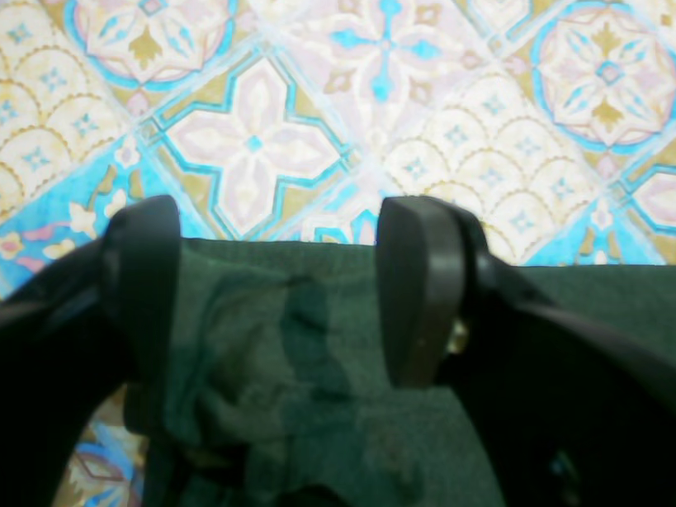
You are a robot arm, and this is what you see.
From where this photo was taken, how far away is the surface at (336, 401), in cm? 18.8 centimeters
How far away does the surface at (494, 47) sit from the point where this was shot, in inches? 9.9 inches
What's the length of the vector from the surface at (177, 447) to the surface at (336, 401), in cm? 7.0 centimeters
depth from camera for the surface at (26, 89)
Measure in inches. 8.2 inches
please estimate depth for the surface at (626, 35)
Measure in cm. 26.5 centimeters
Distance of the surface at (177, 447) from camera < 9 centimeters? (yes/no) no
